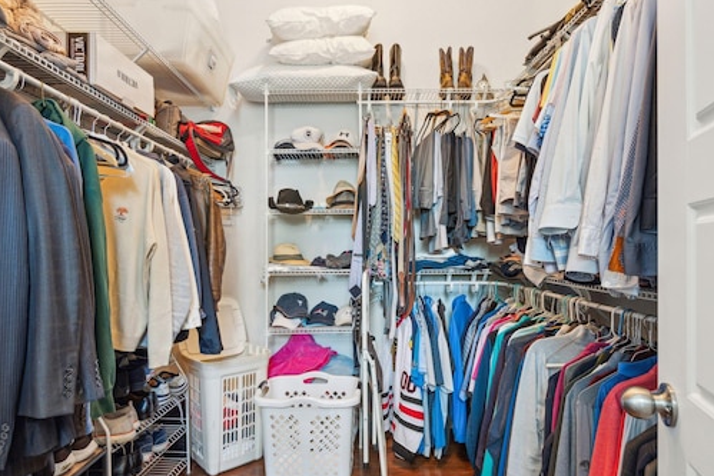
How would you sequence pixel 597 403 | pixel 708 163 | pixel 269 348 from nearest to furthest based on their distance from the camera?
pixel 708 163 < pixel 597 403 < pixel 269 348

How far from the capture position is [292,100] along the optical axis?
2444 mm

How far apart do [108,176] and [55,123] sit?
29cm

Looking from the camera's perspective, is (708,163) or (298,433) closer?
(708,163)

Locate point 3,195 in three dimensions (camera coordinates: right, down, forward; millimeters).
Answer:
(-637, -77, 751)

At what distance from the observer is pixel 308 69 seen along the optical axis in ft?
7.21

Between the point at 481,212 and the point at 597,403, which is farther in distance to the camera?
the point at 481,212

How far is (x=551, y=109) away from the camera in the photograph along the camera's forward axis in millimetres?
1166

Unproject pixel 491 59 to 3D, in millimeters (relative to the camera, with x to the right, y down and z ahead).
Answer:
(820, -1088, 2522)

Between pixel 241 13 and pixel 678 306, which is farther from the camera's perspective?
pixel 241 13

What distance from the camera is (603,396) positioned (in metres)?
1.01

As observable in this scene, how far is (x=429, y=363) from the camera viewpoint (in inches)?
77.9

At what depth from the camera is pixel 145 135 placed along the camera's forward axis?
1.86m

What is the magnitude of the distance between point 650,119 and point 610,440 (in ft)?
2.35

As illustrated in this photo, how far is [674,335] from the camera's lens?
64 cm

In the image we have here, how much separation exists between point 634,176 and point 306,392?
5.66ft

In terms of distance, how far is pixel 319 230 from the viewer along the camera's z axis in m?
2.51

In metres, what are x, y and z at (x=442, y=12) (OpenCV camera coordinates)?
(0.52, -1.37, 2.52)

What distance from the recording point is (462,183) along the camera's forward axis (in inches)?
81.2

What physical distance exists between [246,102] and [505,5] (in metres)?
1.67

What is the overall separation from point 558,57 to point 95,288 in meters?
1.41

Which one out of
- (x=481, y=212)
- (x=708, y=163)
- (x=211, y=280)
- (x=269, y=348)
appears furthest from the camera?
(x=269, y=348)

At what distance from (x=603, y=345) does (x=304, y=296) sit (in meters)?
1.58
